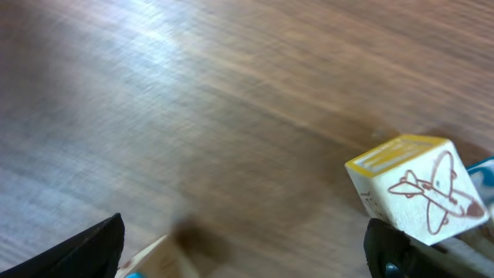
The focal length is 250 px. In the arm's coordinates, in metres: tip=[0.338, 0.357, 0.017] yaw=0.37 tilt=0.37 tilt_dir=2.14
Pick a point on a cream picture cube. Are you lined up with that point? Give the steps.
Cream picture cube: at (411, 177)
Where the gripper would land: (248, 207)
Error right in the picture ≈ 0.056 m
Error up in the picture ≈ 0.023 m
Picture right, in the arm's axes = (cos(yaw), sin(yaw)) = (cos(0.37), sin(0.37)) = (0.932, 0.362)
Picture up, in the arm's axes = (-sin(yaw), cos(yaw)) = (-0.362, 0.932)
Move = error right · picture right + error up · picture up = 0.056 · (0.932, 0.362) + 0.023 · (-0.362, 0.932) = (0.044, 0.042) m
Target = tip + move = (0.338, 0.357) + (0.044, 0.042) = (0.382, 0.399) m
Distance to move = √(0.044² + 0.042²) = 0.061 m
Lined up (within 0.02 m)? 0.061 ≥ 0.02, so no
